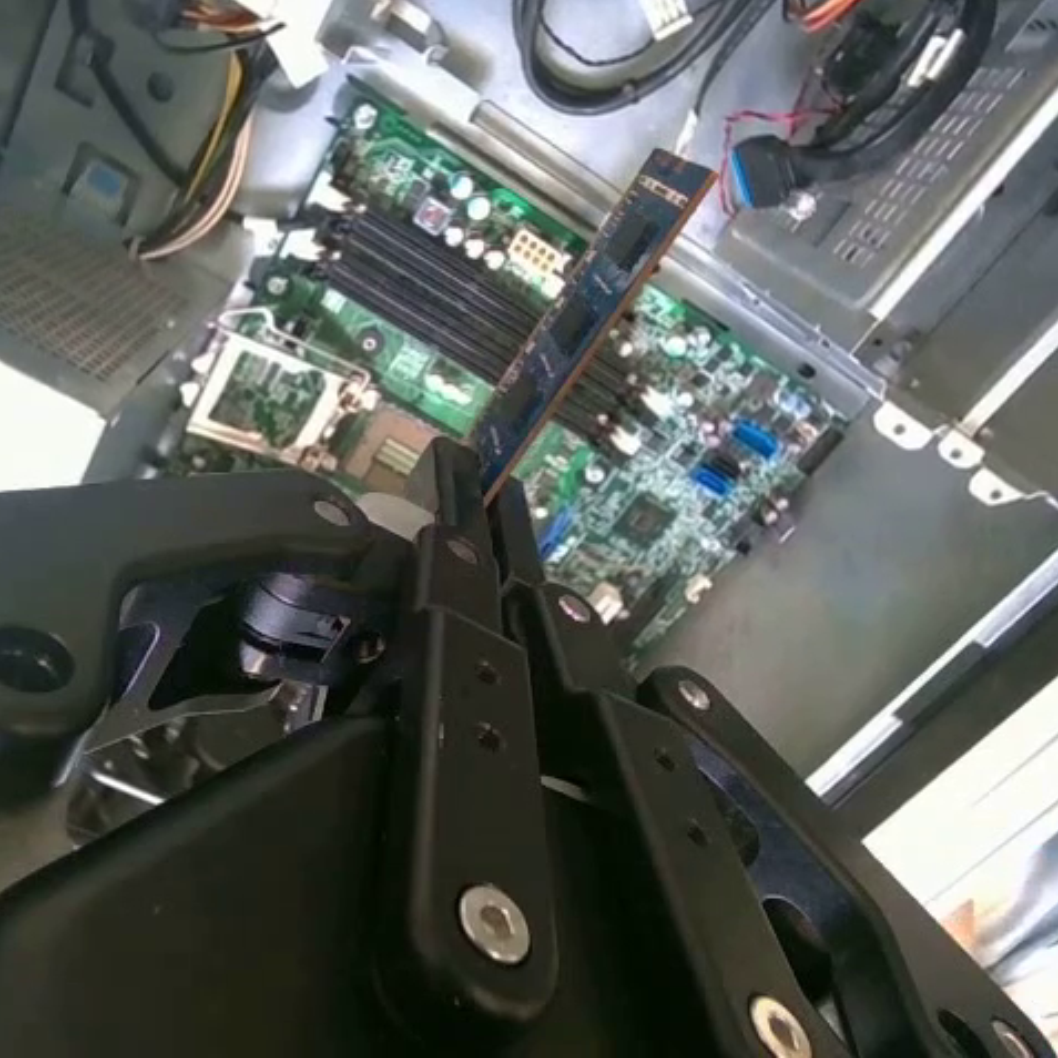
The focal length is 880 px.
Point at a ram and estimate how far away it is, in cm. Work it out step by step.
Location: (599, 293)
Opposite edges: (481, 468), (687, 160)
Size in the image = √((687 − 481)² + (468 − 160)²) = 371 px
Actual size ≈ 6.1 cm
Depth = focal length × actual size / size in the image = 880 × 6.1 / 371 = 14.5 cm
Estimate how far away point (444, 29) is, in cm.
32.0
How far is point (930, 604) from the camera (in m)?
0.29
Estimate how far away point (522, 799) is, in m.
0.08
